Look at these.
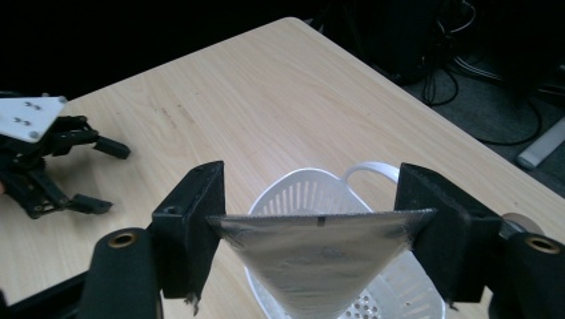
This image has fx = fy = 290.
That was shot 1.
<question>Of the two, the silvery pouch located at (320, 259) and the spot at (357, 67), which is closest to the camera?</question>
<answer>Should be the silvery pouch located at (320, 259).</answer>
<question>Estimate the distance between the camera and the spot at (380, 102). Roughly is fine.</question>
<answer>Approximately 46 cm.</answer>
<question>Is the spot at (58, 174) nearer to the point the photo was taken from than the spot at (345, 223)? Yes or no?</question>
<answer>no</answer>
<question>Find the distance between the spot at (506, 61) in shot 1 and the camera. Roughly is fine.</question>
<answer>The camera is 146 cm from the spot at (506, 61) in shot 1.</answer>
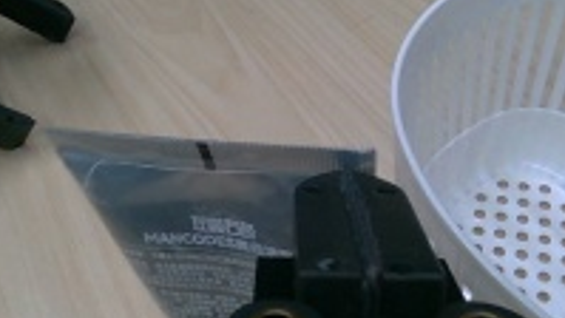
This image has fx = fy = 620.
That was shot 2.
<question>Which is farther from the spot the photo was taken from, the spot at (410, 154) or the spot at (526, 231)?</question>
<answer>The spot at (526, 231).</answer>
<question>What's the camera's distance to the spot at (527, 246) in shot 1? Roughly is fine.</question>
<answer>Somewhere near 6 cm.</answer>
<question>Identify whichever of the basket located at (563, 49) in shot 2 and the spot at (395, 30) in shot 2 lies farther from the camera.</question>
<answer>The spot at (395, 30) in shot 2 is further.</answer>
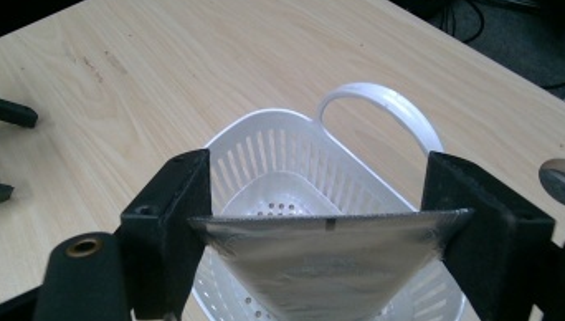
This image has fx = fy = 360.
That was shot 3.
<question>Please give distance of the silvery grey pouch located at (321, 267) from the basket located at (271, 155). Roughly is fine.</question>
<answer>~19 cm</answer>
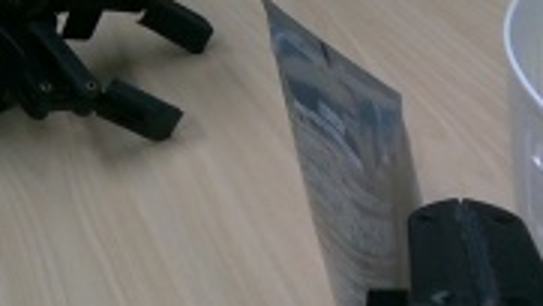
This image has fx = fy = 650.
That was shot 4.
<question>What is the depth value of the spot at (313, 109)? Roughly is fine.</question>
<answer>It's roughly 18 cm from the lens.</answer>
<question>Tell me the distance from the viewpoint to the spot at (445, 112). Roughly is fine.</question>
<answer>Maybe 34 cm.</answer>
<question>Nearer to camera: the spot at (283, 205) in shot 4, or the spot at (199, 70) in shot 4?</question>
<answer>It's the spot at (283, 205) in shot 4.</answer>
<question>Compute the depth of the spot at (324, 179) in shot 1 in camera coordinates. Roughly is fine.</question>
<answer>Estimated at 27 cm.</answer>
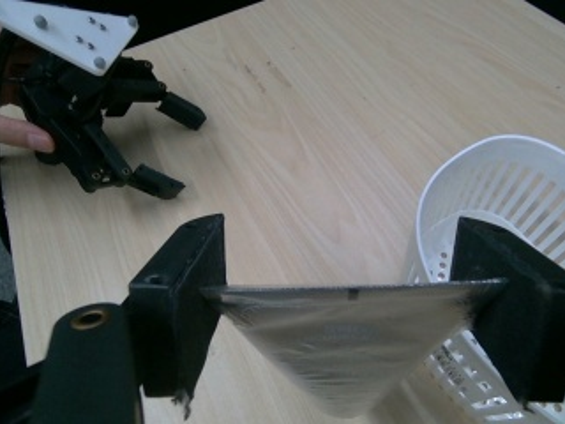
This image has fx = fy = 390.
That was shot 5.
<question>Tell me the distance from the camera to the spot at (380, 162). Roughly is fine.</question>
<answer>I'd say 34 cm.</answer>
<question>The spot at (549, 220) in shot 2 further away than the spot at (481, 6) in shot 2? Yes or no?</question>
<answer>yes</answer>
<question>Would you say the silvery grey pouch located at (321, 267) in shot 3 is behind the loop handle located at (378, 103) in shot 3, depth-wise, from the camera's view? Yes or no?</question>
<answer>no</answer>
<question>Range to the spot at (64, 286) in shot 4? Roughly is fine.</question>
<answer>It's about 32 cm away.</answer>
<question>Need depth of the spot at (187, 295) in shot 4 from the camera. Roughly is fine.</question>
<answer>Somewhere near 30 cm.</answer>
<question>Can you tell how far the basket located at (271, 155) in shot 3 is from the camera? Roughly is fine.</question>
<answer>Its depth is about 26 cm.</answer>
